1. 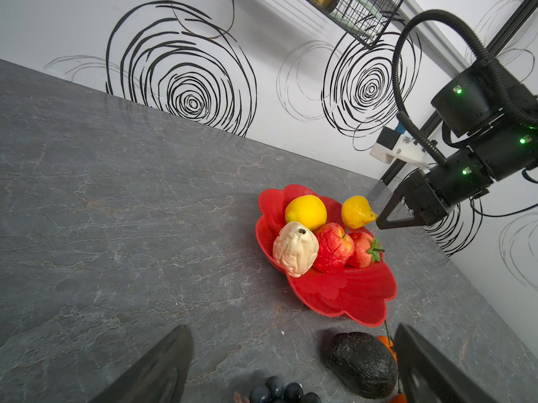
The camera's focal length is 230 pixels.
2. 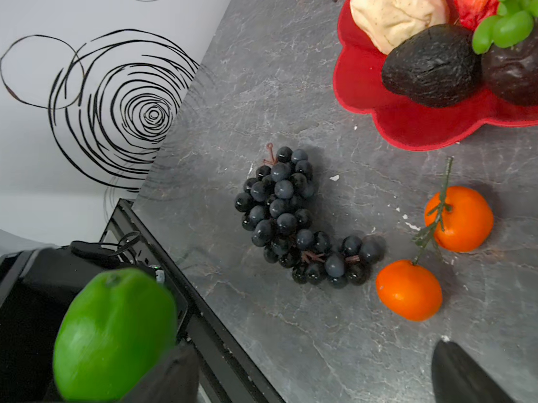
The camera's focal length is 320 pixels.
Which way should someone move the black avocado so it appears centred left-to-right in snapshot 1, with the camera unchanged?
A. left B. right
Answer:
A
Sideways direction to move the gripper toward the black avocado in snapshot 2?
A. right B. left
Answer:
A
